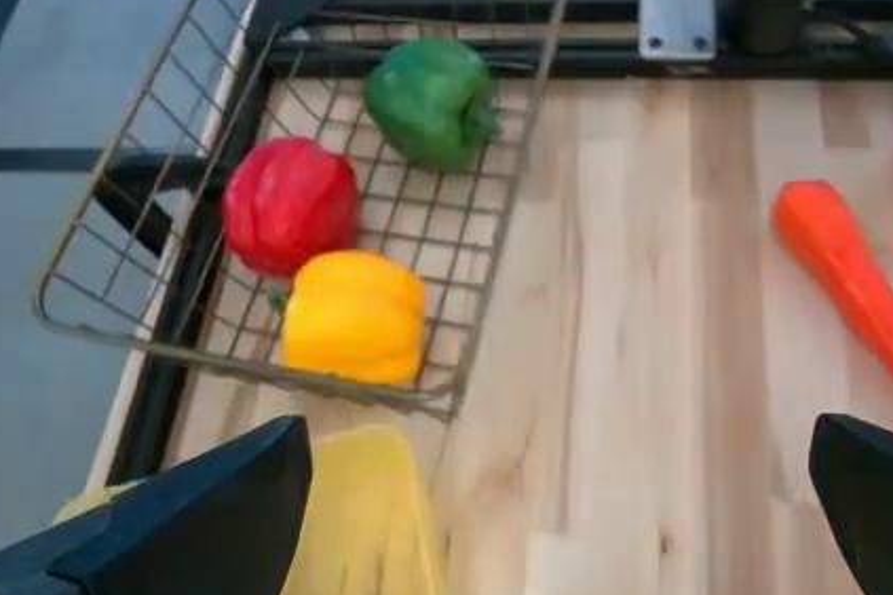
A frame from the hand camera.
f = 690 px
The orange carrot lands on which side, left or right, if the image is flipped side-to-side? Left.
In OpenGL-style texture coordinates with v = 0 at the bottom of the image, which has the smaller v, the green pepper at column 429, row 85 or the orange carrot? The orange carrot.
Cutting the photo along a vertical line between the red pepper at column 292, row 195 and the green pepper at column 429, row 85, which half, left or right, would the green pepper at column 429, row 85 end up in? Right.
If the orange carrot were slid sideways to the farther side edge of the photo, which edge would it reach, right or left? Left.
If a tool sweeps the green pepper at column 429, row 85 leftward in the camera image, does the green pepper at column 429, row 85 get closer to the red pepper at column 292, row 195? Yes.
